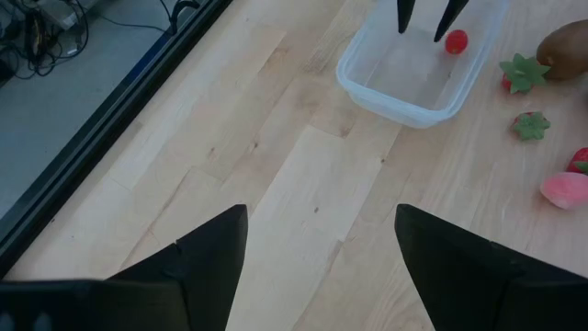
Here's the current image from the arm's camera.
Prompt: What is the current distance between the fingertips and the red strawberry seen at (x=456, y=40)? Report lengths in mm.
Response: The distance from the fingertips to the red strawberry seen at (x=456, y=40) is 314 mm.

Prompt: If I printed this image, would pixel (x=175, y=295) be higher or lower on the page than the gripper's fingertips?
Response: In the image, pixel (x=175, y=295) appears lower than the gripper's fingertips.

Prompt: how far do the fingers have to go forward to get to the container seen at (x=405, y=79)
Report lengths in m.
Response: The container seen at (x=405, y=79) lies ahead of the gripper tips, along the gripper axis, by 0.257 m.

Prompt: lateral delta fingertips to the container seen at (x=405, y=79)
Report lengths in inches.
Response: The sideways correction needed to align the end effector with the container seen at (x=405, y=79) is 4.5 in right.

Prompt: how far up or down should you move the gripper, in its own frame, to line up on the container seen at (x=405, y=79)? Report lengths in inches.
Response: The TCP, moving up or down in gripper coordinates to center on the container seen at (x=405, y=79), needs to go 1.4 in up.

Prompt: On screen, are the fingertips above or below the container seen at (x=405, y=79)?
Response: The fingertips appear below the container seen at (x=405, y=79) in the shot.

